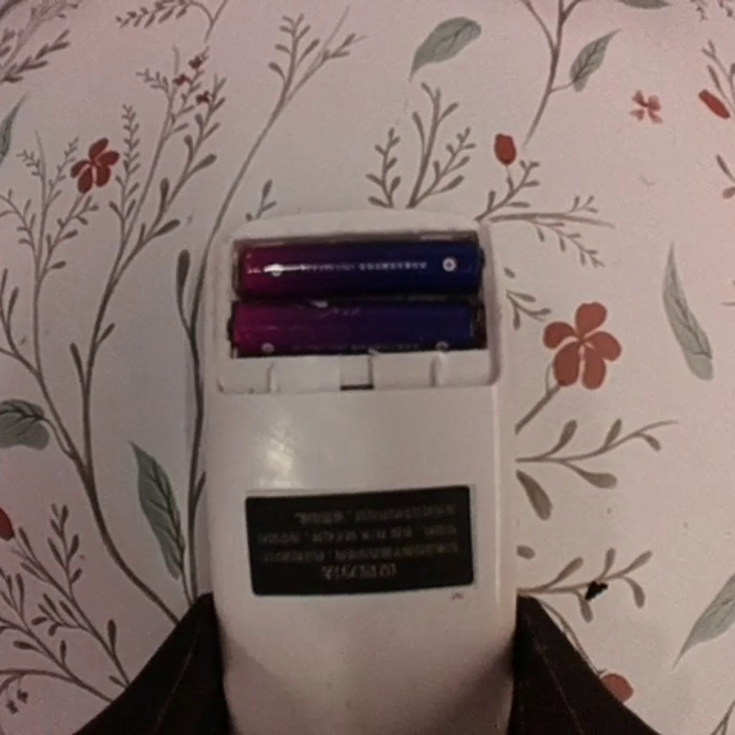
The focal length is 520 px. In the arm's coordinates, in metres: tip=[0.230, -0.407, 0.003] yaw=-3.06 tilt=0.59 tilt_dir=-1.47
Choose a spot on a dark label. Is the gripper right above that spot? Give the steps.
Dark label: pixel (397, 539)
Going straight down, the gripper lands at: (369, 624)
Gap right in the picture ≈ 0.005 m
Gap up in the picture ≈ 0.021 m
Picture right, in the arm's axes = (cos(yaw), sin(yaw)) = (cos(-3.06), sin(-3.06)) = (-0.997, -0.082)
Picture up, in the arm's axes = (-sin(yaw), cos(yaw)) = (0.082, -0.997)
Move = gap right * picture right + gap up * picture up = 0.005 * (-0.997, -0.082) + 0.021 * (0.082, -0.997) = (-0.003, -0.021) m
New position = tip + move = (0.230, -0.407) + (-0.003, -0.021) = (0.227, -0.428) m
Distance to move = sqrt((-0.003)^2 + (-0.021)^2) = 0.021 m
Lined up (within 0.02 m)? 0.021 >= 0.02, so no
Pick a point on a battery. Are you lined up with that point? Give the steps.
Battery: pixel (444, 267)
Going straight down, the gripper lands at: (369, 624)
Gap right in the picture ≈ 0.014 m
Gap up in the picture ≈ 0.067 m
Picture right, in the arm's axes = (cos(yaw), sin(yaw)) = (cos(-3.06), sin(-3.06)) = (-0.997, -0.082)
Picture up, in the arm's axes = (-sin(yaw), cos(yaw)) = (0.082, -0.997)
Move = gap right * picture right + gap up * picture up = 0.014 * (-0.997, -0.082) + 0.067 * (0.082, -0.997) = (-0.008, -0.068) m
New position = tip + move = (0.230, -0.407) + (-0.008, -0.068) = (0.222, -0.475) m
Distance to move = sqrt((-0.008)^2 + (-0.068)^2) = 0.068 m
Lined up (within 0.02 m)? 0.068 >= 0.02, so no
